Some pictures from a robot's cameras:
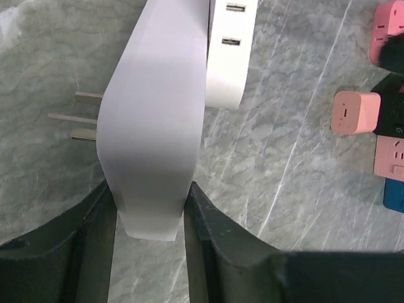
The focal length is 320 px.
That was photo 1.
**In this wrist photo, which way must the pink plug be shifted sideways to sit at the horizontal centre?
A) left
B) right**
A

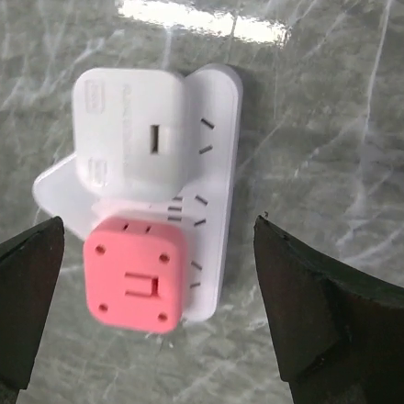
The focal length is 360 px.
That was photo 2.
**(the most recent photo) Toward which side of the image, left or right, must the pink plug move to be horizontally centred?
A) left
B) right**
B

